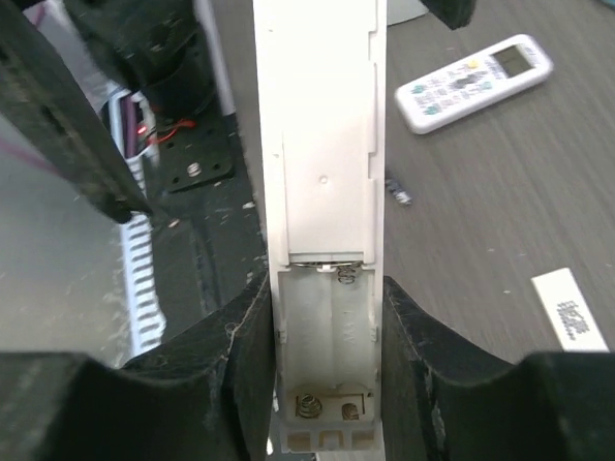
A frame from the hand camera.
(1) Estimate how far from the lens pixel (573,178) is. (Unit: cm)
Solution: 34.9
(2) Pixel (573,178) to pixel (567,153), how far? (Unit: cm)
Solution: 2.3
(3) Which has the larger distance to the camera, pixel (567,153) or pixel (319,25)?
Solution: pixel (567,153)
